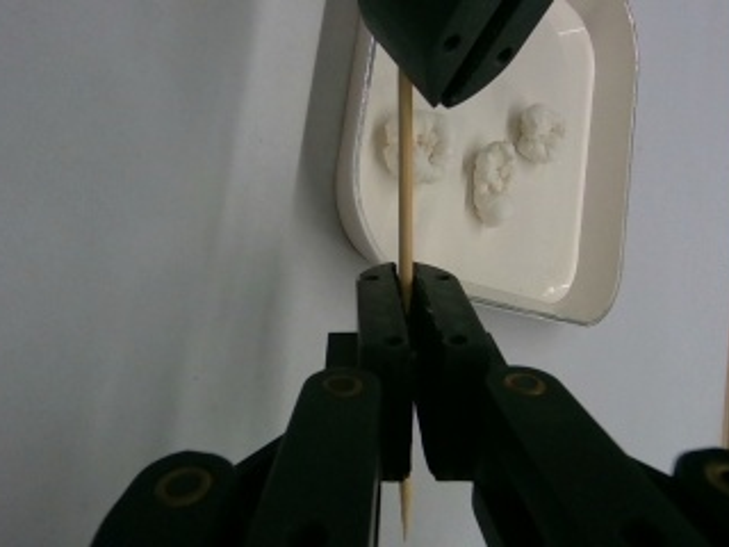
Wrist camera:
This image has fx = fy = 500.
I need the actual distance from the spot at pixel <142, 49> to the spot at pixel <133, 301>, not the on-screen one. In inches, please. I'd say 2.2 inches.
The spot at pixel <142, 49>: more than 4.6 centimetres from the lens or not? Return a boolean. True
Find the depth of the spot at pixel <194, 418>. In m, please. Roughly 0.118 metres from the viewpoint.
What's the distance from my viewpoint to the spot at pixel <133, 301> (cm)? Approximately 10.9 centimetres.
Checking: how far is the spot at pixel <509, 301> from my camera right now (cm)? It's 17.1 centimetres away.
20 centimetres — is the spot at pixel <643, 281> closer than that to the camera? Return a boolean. False
